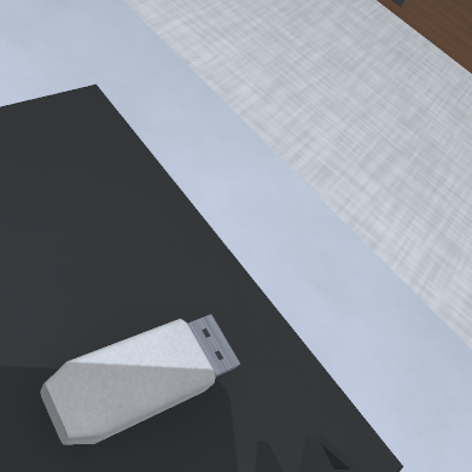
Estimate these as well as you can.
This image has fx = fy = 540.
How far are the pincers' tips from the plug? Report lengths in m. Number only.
0.021

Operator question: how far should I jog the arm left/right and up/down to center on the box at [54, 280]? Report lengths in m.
0.017 to the left, 0.011 up

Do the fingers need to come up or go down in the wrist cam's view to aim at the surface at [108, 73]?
up

